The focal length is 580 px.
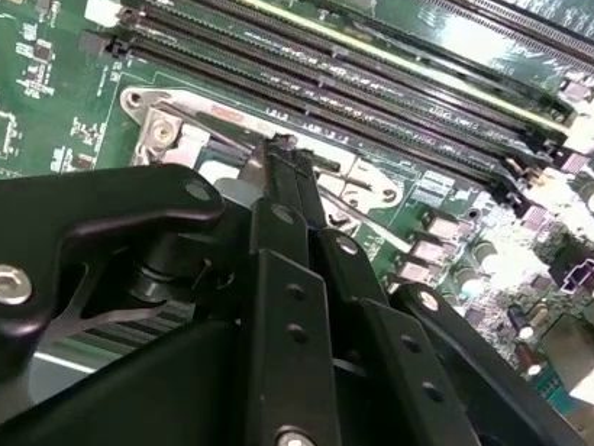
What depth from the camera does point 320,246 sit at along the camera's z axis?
12.3 centimetres

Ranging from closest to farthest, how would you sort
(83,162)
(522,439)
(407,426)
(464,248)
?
(407,426)
(522,439)
(83,162)
(464,248)

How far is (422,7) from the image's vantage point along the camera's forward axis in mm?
174

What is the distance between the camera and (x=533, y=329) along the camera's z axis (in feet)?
0.80

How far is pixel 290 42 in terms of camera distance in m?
0.17

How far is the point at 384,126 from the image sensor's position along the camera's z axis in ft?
0.63

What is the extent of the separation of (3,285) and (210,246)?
1.79 inches

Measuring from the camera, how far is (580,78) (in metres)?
0.19

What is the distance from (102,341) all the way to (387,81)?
155 millimetres

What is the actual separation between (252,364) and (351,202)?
134 millimetres

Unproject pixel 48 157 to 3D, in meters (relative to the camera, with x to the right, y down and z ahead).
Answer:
(-0.088, -0.023, 0.194)

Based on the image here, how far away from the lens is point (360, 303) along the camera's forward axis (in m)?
0.10

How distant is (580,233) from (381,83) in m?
0.10

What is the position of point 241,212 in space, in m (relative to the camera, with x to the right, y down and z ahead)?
(-0.012, -0.002, 0.122)

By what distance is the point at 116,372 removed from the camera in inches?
2.80

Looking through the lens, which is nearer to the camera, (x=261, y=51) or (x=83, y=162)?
(x=261, y=51)

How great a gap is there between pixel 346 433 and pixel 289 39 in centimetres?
12.6

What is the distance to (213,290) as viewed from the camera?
0.11 meters

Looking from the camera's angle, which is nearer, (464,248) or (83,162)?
(83,162)

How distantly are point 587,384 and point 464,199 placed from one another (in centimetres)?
8.2

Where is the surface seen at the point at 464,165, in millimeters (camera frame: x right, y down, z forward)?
(56, -19, 199)

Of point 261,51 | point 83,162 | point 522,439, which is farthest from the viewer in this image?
point 83,162

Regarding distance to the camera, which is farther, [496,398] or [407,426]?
[496,398]
